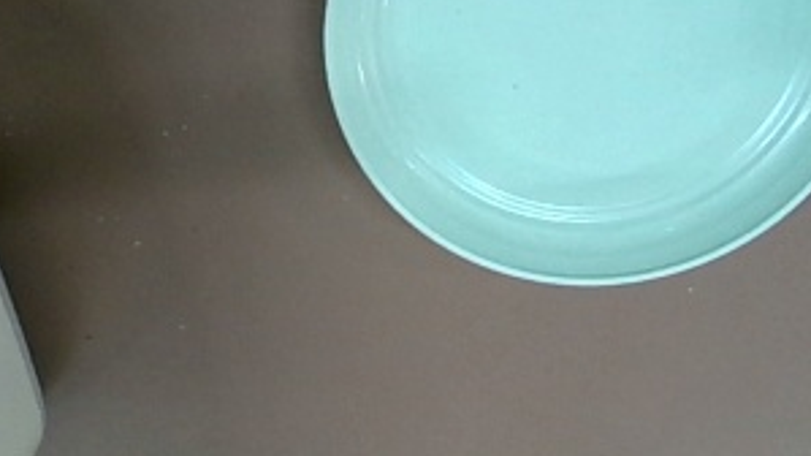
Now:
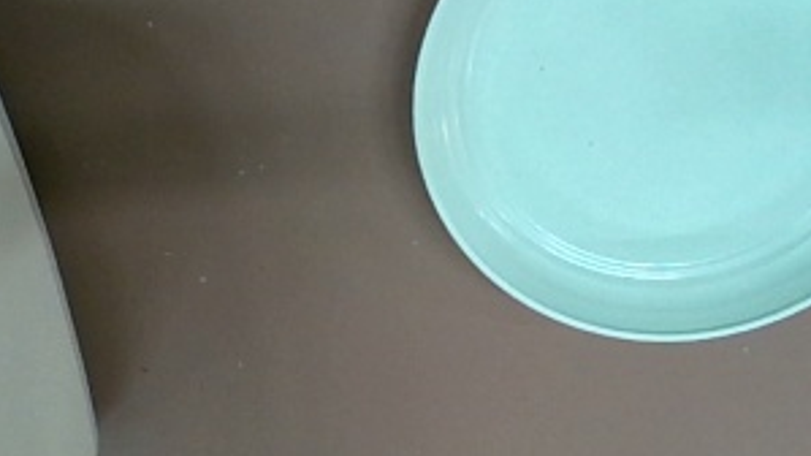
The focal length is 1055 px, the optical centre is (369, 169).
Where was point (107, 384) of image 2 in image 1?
[52, 352]
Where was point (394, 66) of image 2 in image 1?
[307, 16]
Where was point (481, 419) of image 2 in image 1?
[428, 371]
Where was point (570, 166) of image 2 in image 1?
[495, 111]
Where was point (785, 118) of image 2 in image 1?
[711, 51]
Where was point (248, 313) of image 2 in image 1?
[185, 275]
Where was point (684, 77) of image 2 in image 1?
[605, 14]
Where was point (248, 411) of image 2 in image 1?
[194, 372]
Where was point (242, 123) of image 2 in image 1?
[161, 83]
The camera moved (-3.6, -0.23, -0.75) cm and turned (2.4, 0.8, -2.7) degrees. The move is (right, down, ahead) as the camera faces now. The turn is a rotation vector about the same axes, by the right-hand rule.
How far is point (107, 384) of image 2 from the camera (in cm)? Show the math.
Same point in image 1: (52, 352)
Lens distortion: small
With the camera's turn undone = (52, 352) rotated by (-2.4, -0.8, 2.7) degrees = (24, 383)
Disparity in x = 24 - 107 = -83 px
Pixels from centre = 24 - 369 = -345 px
Depth = (focal length × move right - pixels from centre × move ahead) / disparity = (1055 × (-3.6) - (-345) × (-0.75)) / (-83) = (-3798 - 258.75) / (-83) = -4056.75 / (-83) = 48.9 cm
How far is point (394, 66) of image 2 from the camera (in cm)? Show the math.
Same point in image 1: (307, 16)
Lens distortion: small
With the camera's turn undone = (307, 16) rotated by (-2.4, -0.8, 2.7) degrees = (299, 58)
Disparity in x = 299 - 394 = -95 px
Pixels from centre = 299 - 369 = -70 px
Depth = (focal length × move right - pixels from centre × move ahead) / disparity = (1055 × (-3.6) - (-70) × (-0.75)) / (-95) = (-3798 - 52.5) / (-95) = -3850.5 / (-95) = 40.5 cm
